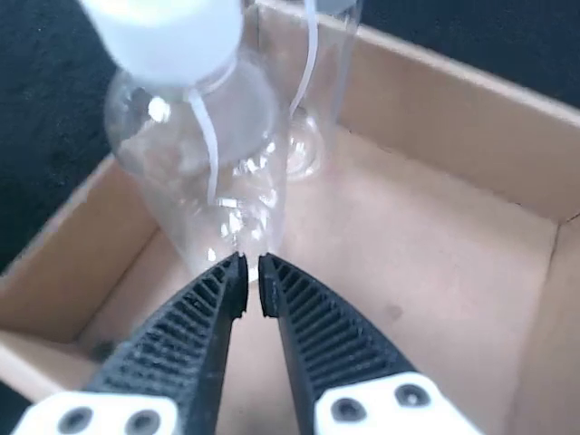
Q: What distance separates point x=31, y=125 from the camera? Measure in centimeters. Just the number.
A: 19.4
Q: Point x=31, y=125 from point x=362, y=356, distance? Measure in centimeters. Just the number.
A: 18.6
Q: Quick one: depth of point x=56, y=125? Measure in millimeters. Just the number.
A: 194
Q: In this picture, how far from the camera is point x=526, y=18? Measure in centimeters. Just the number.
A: 22.7
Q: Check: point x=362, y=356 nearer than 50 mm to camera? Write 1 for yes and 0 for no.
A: 0
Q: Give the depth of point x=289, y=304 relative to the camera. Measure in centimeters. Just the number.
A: 10.9
